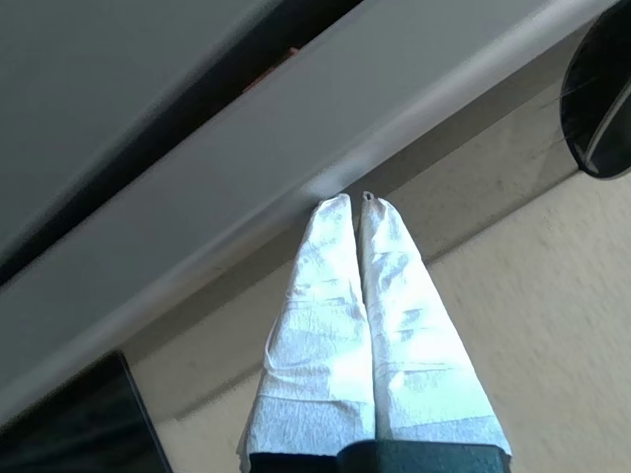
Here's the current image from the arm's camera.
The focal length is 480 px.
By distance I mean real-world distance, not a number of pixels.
A straight line from pixel x=565, y=305 to pixel x=547, y=272 would be one inch long.
Pixel x=499, y=263 and pixel x=187, y=428 are twelve inches apart.
As far as I can tell, pixel x=187, y=428 is seventeen inches from the camera.
In camera coordinates, pixel x=562, y=336 has a depth of thirteen inches.
From the lens, pixel x=547, y=272 is about fourteen inches away.
For pixel x=230, y=418 versus pixel x=537, y=371, closer to the camera is pixel x=537, y=371.
The depth at pixel x=499, y=263 is fourteen inches.
